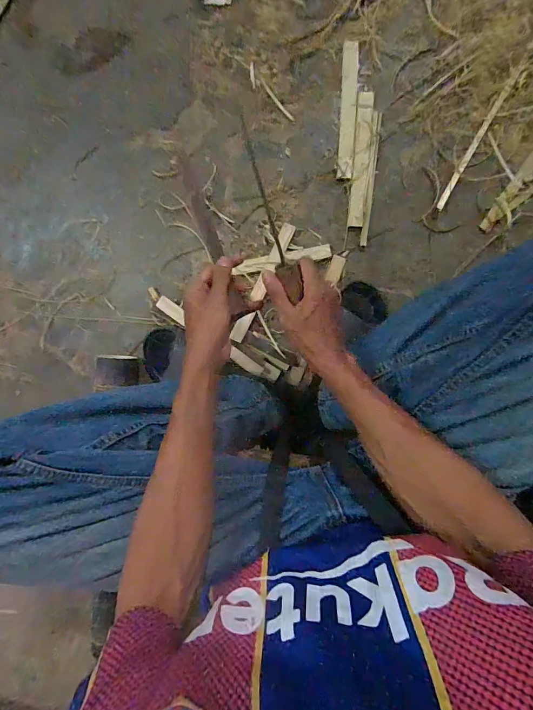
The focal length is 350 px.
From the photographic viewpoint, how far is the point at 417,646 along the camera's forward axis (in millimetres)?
216

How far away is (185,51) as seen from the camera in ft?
2.01

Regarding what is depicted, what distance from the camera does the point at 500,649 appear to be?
19.3cm

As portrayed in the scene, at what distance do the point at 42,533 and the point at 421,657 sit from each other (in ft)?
1.08

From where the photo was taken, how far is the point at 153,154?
2.056 ft

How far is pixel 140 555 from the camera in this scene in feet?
1.06

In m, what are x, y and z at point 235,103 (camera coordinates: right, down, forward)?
(-0.053, -0.436, 0.614)

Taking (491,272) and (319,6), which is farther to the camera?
(319,6)

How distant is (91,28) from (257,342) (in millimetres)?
618

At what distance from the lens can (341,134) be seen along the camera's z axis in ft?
1.97

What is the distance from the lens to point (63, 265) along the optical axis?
2.165 feet

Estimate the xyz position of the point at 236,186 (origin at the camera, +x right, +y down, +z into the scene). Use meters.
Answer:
(-0.053, -0.297, 0.623)

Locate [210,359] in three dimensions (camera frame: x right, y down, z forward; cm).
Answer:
(-6.3, 0.5, 40.2)

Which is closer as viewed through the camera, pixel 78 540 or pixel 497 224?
pixel 78 540

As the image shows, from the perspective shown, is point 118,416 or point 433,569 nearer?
point 433,569

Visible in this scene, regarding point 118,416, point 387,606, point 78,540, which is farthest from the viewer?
point 118,416

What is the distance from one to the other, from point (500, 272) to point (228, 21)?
0.61 metres

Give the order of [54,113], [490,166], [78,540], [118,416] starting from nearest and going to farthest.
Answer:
1. [78,540]
2. [118,416]
3. [490,166]
4. [54,113]

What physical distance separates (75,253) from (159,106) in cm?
30.0

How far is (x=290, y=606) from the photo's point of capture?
262 mm

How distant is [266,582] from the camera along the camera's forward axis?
0.29 metres

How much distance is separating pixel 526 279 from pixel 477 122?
394mm

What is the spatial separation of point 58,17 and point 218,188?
407mm
